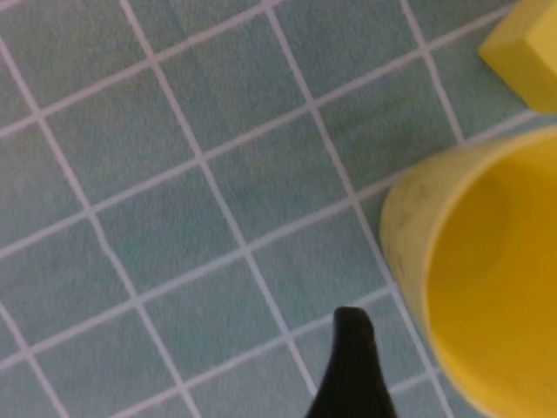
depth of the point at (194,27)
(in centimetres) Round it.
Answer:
The estimated depth of the point at (194,27) from the camera is 21 centimeters.
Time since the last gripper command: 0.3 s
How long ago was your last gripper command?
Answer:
0.3 seconds ago
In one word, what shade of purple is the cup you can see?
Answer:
Yellow
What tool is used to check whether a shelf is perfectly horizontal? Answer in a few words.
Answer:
A spirit level
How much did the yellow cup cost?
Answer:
I can't tell the cup's price from a photo.
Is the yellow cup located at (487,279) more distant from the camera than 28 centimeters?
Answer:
no
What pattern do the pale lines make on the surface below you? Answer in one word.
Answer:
Grid
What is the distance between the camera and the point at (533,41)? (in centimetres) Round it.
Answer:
The estimated depth of the point at (533,41) from the camera is 19 centimeters.
